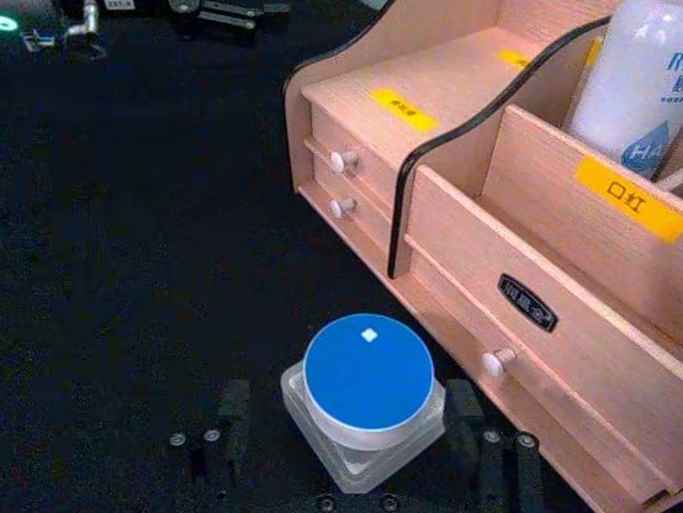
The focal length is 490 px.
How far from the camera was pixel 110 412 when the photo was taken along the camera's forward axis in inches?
9.61

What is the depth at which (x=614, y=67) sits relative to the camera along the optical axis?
8.12 inches

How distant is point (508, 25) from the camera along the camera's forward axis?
0.355m

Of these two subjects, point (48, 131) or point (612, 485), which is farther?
point (48, 131)

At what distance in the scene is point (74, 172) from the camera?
14.72 inches

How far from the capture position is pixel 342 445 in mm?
200

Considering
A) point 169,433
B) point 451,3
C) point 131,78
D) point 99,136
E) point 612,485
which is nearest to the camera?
point 612,485

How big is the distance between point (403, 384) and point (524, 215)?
0.126 meters

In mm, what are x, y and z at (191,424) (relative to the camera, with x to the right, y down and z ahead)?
(-75, 84, 241)

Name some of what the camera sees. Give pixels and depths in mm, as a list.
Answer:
- watermelon frost (369,371): 200 mm

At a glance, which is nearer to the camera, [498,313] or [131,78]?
[498,313]

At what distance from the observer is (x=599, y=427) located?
0.205 m

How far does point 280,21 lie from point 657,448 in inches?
12.11

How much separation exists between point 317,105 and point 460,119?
8.5 centimetres

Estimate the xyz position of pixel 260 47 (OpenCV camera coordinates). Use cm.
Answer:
(-9.0, -23.3, 52.8)

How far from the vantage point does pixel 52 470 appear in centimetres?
22.5

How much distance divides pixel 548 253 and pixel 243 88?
333 mm

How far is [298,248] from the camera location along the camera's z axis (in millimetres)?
323
